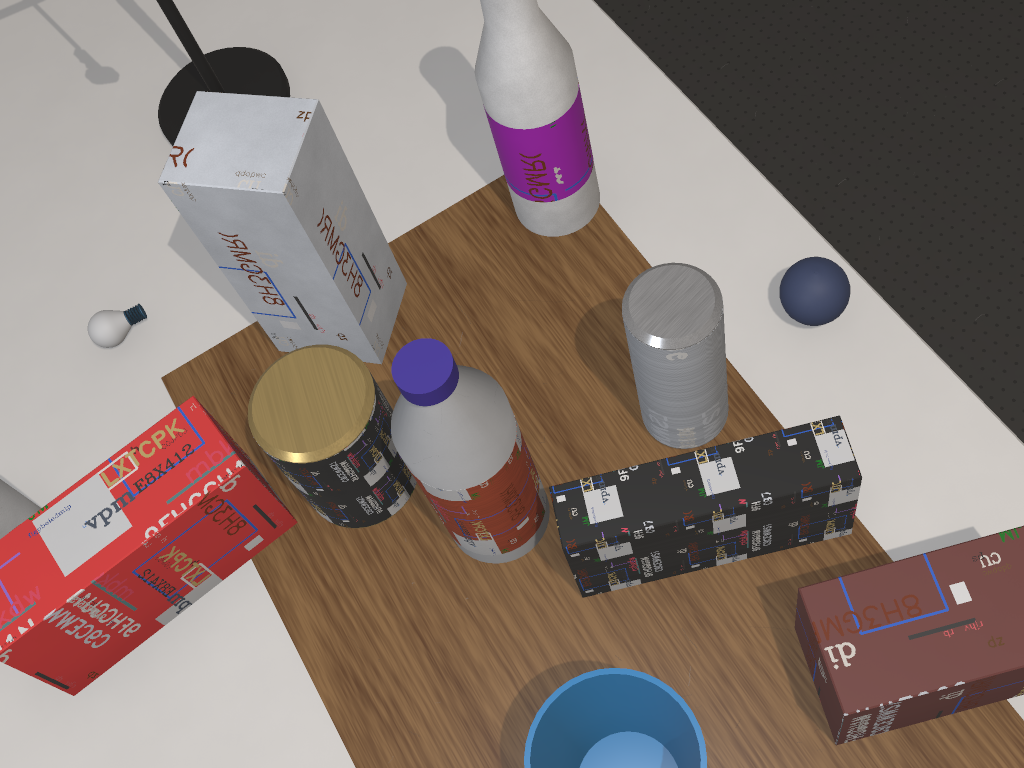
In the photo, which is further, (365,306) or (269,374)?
(365,306)

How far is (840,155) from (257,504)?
3.666 feet

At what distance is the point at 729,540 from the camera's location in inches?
26.32

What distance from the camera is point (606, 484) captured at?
0.646 metres

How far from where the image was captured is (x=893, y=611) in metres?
0.600

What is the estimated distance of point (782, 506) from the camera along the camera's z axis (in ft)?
2.095

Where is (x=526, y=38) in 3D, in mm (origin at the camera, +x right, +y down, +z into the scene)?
(8, -195, 682)

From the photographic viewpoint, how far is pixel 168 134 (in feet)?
3.019

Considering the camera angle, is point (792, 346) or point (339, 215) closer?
point (339, 215)

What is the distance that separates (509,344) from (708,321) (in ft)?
0.655

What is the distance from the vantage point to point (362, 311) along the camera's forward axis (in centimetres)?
76.2

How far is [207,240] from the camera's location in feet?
2.315

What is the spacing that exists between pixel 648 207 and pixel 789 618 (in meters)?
0.298

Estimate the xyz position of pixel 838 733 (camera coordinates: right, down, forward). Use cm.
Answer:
(16.8, 17.9, 62.1)

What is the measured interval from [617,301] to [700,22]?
42.34 inches

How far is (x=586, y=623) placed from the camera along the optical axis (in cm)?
70.1

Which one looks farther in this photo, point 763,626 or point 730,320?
point 730,320
